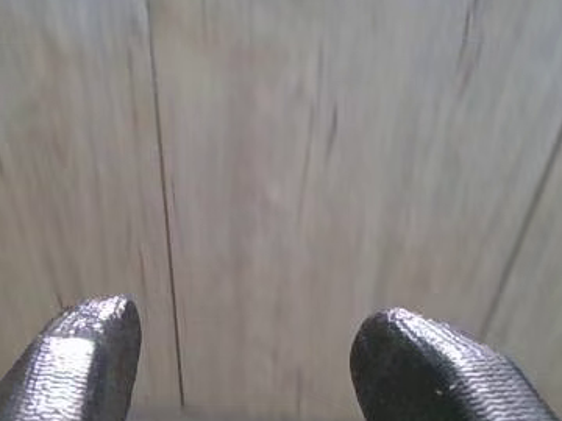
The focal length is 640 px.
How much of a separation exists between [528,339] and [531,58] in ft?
1.238

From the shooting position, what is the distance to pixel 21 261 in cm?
75.8

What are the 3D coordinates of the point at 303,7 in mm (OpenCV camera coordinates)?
(18, -174, 571)

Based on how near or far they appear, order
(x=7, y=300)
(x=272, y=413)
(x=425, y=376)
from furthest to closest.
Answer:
(x=272, y=413)
(x=7, y=300)
(x=425, y=376)

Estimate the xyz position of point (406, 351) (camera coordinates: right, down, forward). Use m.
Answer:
(0.017, 0.019, 0.087)

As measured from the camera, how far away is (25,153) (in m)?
0.666

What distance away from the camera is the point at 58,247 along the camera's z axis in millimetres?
742

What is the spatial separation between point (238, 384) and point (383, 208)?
1.172 feet

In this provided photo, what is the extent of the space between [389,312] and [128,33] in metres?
0.539

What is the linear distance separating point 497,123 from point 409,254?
0.177 metres

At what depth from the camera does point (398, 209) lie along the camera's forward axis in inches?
27.63

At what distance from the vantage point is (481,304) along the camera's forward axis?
30.90 inches

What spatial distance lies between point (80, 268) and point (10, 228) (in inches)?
3.82

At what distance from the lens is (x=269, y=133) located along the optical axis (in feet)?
2.123

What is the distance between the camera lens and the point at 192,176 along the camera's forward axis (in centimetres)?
68.0

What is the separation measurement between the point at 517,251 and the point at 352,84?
280 mm

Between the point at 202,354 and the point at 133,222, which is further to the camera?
the point at 202,354

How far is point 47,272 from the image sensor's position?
2.518ft

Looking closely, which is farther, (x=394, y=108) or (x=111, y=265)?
(x=111, y=265)

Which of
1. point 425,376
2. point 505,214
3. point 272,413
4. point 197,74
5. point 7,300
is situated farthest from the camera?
point 272,413

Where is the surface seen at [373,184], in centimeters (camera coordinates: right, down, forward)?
(9.5, -2.5, 68.2)

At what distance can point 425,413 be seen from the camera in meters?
0.077

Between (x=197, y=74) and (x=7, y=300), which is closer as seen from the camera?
(x=197, y=74)
